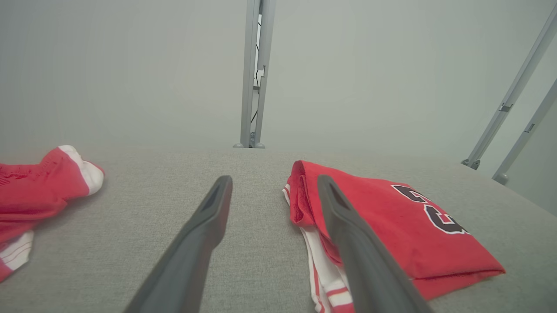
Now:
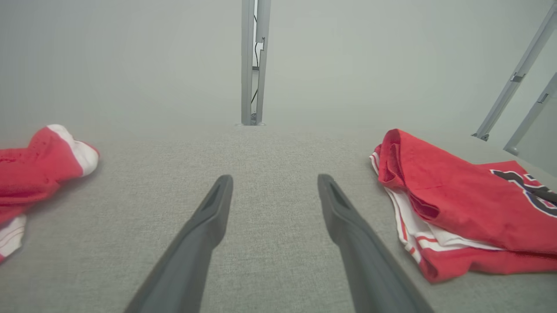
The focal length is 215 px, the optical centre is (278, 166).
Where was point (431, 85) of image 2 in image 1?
[423, 113]
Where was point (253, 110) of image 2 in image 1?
[252, 129]
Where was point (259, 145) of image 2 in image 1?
[255, 169]
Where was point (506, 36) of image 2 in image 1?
[493, 69]
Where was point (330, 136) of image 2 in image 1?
[323, 162]
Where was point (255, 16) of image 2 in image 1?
[257, 45]
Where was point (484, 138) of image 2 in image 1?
[475, 164]
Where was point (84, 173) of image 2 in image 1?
[90, 192]
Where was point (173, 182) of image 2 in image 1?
[173, 203]
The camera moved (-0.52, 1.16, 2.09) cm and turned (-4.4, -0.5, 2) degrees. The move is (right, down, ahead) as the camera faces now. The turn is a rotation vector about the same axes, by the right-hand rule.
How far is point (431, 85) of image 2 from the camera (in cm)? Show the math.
Same point in image 1: (423, 113)
Lens distortion: small
Corrected for the turn = (423, 113) rotated by (4.4, 0.5, -2) degrees = (427, 89)
Disparity in x = 427 - 431 = -4 px, too small to triangulate
Estimated depth ~ 75.8 cm
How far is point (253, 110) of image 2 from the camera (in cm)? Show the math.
Same point in image 1: (252, 129)
Lens distortion: small
Corrected for the turn = (252, 129) rotated by (4.4, 0.5, -2) degrees = (252, 113)
Disparity in y = 113 - 110 = 3 px, too small to triangulate
Estimated depth ~ 72.0 cm
